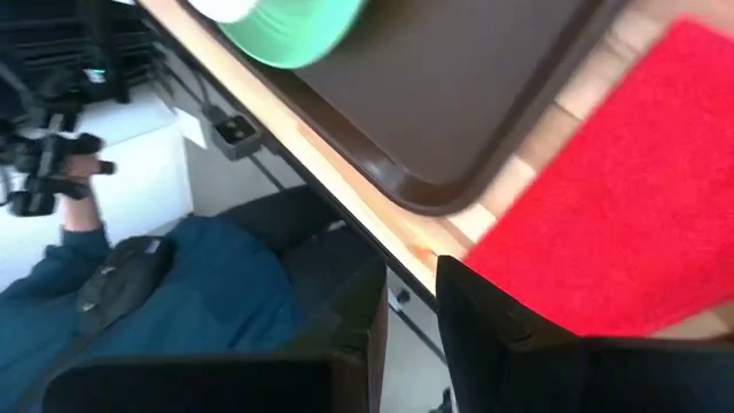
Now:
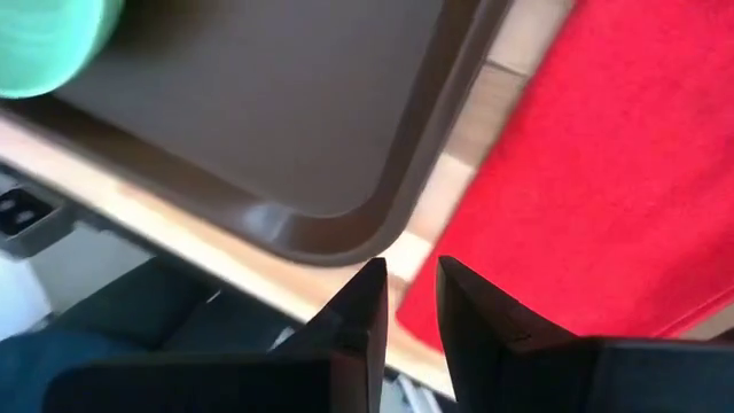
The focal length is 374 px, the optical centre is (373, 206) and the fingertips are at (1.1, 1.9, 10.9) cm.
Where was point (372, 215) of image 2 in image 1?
[456, 188]
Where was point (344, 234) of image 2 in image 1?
[435, 195]
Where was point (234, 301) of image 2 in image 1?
[352, 228]
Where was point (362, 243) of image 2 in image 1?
[444, 205]
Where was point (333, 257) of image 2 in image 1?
[424, 207]
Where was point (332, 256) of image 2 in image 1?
[423, 206]
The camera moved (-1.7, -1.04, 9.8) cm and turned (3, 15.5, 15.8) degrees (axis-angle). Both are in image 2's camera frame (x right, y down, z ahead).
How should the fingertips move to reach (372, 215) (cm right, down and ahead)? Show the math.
Match in image 1: (456, 188)
Lens distortion: small
Without the rotation = (456, 188) rotated by (-3, -15.5, -15.8) degrees = (350, 200)
Disparity in x = 350 − 372 = -22 px
Pixels from centre = 350 − 373 = -23 px
Depth = (focal length × move right − pixels from centre × move ahead) / disparity = (374 × (-1.7) − (-23) × 9.8) / (-22) = (-635.8 − (-225.4)) / (-22) = -410.4 / (-22) = 18.7 cm
Right of the camera = (x − centre x) × depth / focal length = (372 − 373) × 18.7 / 374 = 0.0 cm
Down from the camera = (y − centre y) × depth / focal length = (215 − 206) × 18.7 / 374 = 0.4 cm
From the fingertips = (right, down, depth) − fingertips = (0.0, 0.4, 18.7) − (1.1, 1.9, 10.9) = (-1.1, -1.5, 7.8) cm
Between the fingers? no
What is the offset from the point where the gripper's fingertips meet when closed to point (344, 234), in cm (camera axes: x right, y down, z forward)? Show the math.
Match in image 1: (435, 195)
Lens distortion: small
Without the rotation = (435, 195) rotated by (-3, -15.5, -15.8) degrees = (332, 212)
Disparity in y = 212 − 234 = -22 px
Pixels from centre = 212 − 206 = 6 px
Depth = (focal length × move down − pixels from centre × move ahead) / disparity = (374 × (-1.04) − 6 × 9.8) / (-22) = (-388.96 − 58.8) / (-22) = -447.76 / (-22) = 20.4 cm
Right of the camera = (x − centre x) × depth / focal length = (344 − 373) × 20.4 / 374 = -1.6 cm
Down from the camera = (y − centre y) × depth / focal length = (234 − 206) × 20.4 / 374 = 1.5 cm
From the fingertips = (right, down, depth) − fingertips = (-1.6, 1.5, 20.4) − (1.1, 1.9, 10.9) = (-2.7, -0.4, 9.5) cm
Between the fingers? no
